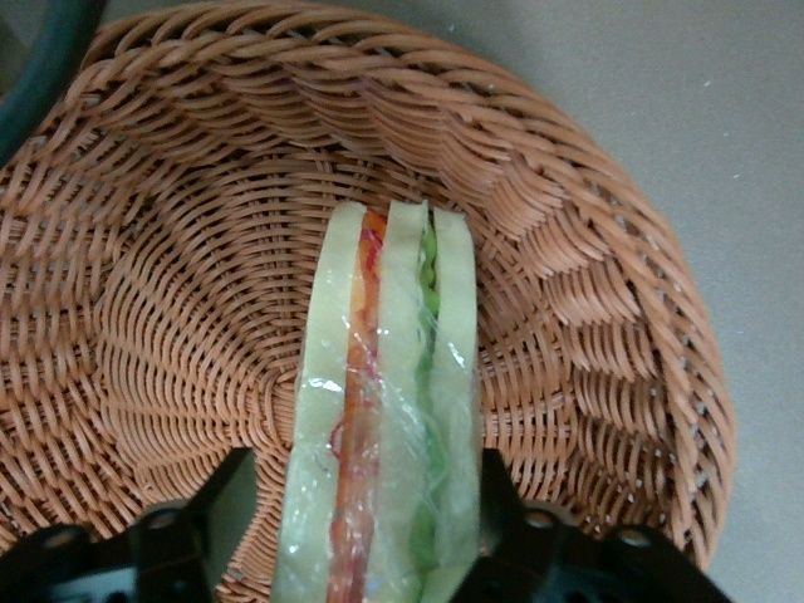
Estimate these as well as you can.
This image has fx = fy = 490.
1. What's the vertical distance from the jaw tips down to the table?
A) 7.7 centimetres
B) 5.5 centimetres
B
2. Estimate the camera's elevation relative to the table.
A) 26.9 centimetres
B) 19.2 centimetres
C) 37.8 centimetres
B
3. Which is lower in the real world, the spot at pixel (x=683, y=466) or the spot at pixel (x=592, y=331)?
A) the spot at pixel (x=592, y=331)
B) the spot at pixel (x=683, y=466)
A
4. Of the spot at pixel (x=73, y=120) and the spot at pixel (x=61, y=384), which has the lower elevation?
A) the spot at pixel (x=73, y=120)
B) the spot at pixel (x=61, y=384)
B
